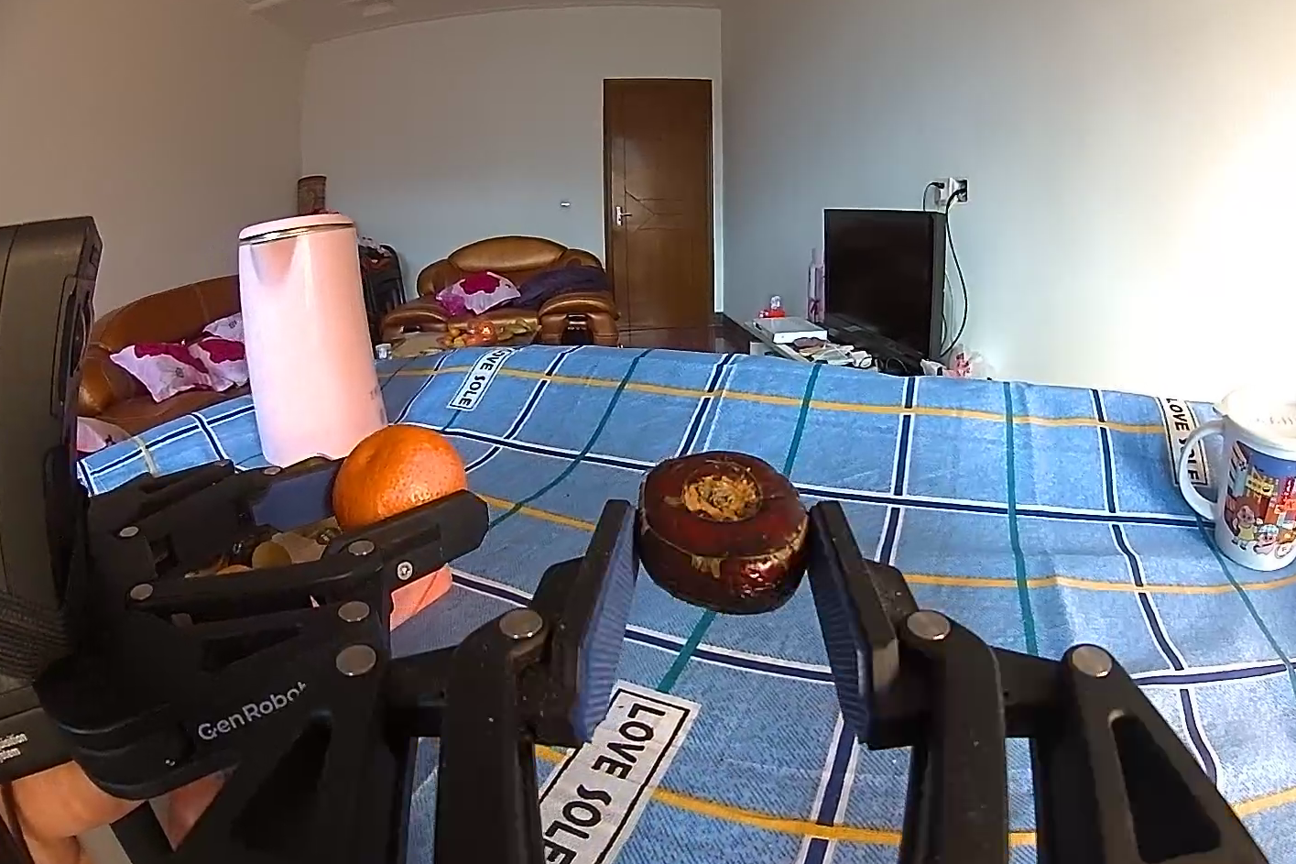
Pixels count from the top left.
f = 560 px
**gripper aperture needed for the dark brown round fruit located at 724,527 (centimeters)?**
About 3.4 centimeters.

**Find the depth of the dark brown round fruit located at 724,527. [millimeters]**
About 108 millimeters.

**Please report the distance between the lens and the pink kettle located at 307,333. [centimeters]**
About 38.0 centimeters.

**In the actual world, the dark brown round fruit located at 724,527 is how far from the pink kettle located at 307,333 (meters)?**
About 0.444 meters.

